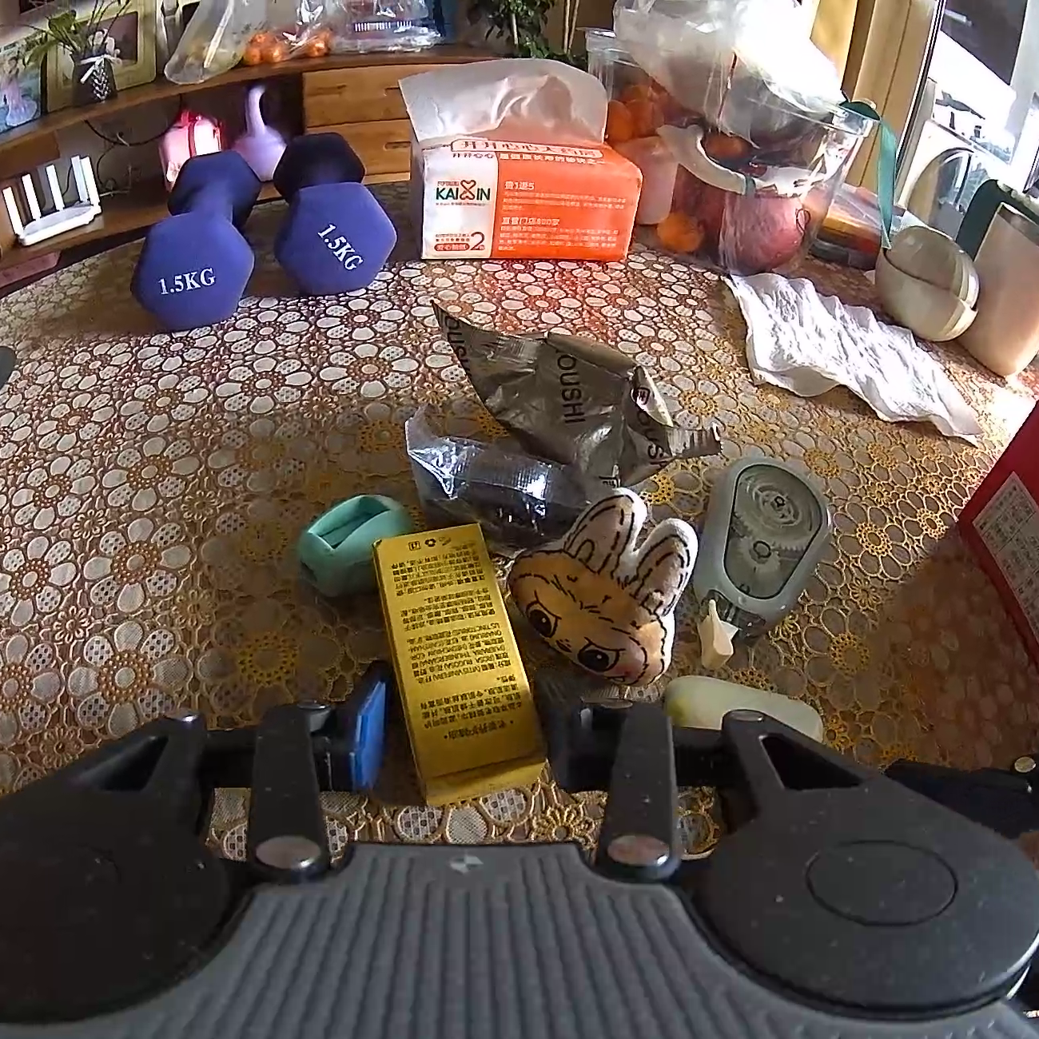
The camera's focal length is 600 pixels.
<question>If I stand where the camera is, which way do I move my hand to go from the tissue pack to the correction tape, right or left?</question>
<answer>right</answer>
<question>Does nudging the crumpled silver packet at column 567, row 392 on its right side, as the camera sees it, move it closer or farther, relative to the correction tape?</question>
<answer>farther</answer>
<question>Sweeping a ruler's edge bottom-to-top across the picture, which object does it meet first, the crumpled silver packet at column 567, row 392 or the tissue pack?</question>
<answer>the crumpled silver packet</answer>
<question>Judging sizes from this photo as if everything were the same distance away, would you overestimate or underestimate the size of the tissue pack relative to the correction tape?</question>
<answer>underestimate</answer>
